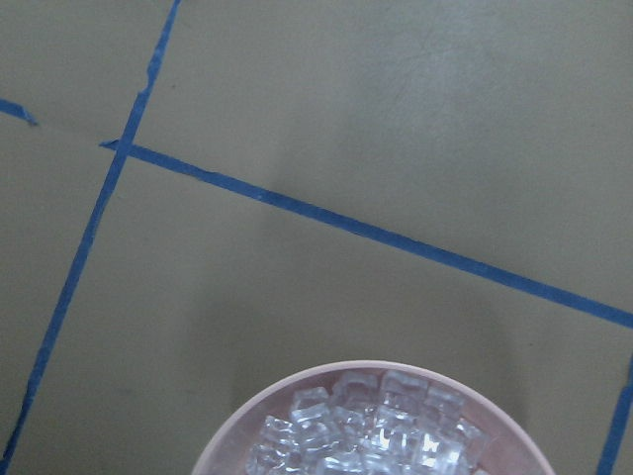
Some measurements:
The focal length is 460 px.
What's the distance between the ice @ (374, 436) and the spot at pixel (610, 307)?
19.3 cm.
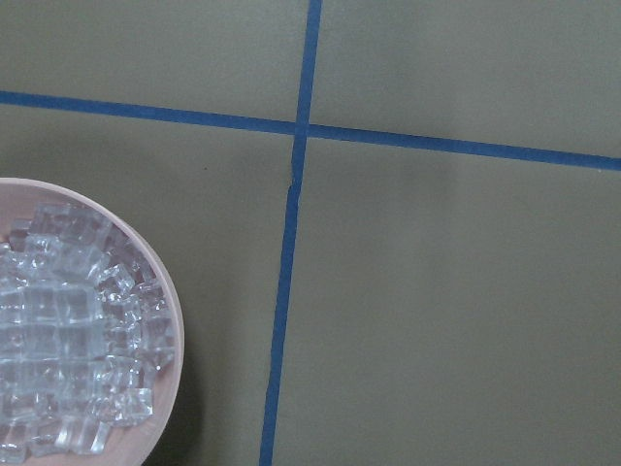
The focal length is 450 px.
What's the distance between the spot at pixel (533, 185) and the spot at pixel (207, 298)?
27.5 cm.
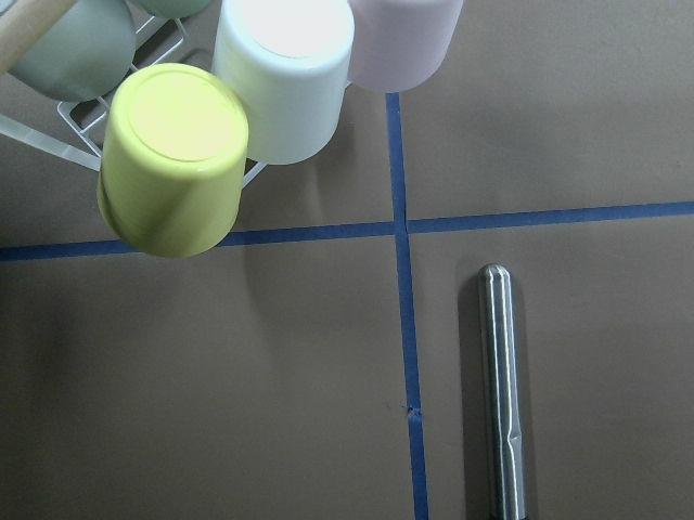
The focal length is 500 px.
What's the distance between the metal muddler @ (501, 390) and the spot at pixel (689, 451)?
14.7 cm.
